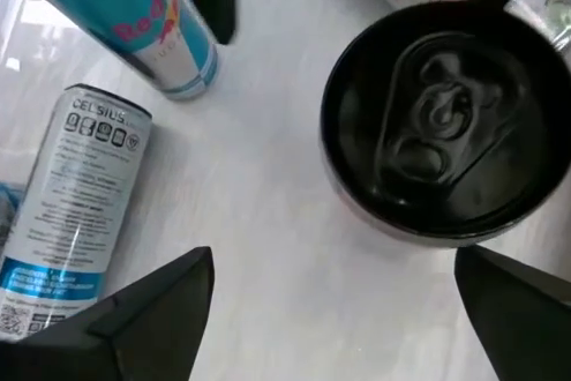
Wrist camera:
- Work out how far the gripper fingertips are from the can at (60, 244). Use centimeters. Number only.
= 17.5
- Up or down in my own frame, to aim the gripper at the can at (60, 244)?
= down
